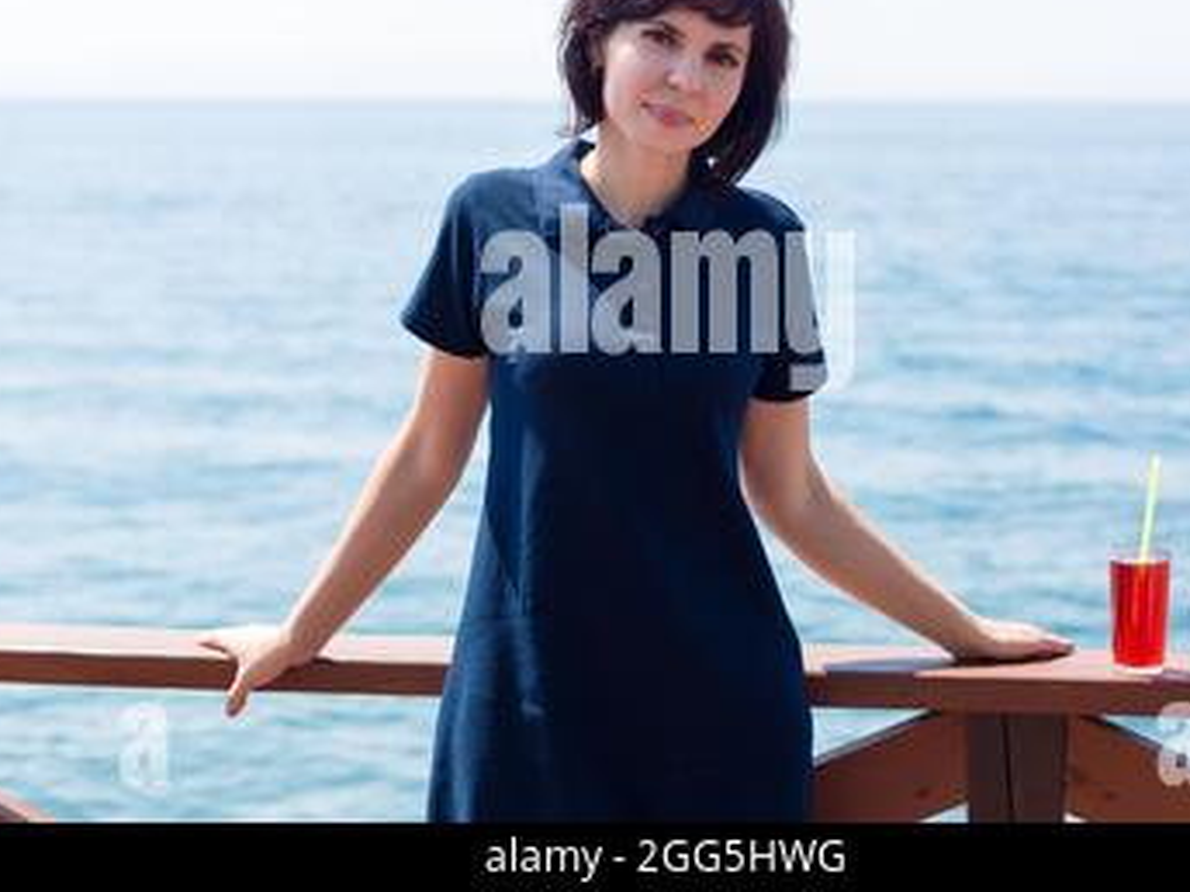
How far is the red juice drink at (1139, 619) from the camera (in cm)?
212.9
